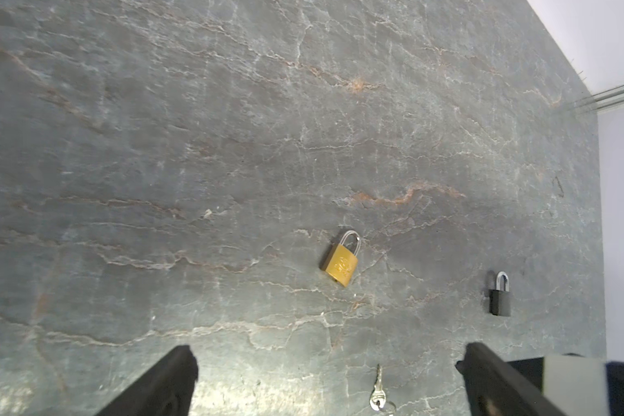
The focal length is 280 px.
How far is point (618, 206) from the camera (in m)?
0.604
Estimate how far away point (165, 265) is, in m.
0.166
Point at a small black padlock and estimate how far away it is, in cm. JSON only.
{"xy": [499, 294], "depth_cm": 33.4}
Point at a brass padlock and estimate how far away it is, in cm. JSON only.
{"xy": [341, 262], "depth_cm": 21.8}
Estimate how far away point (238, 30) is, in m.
0.204
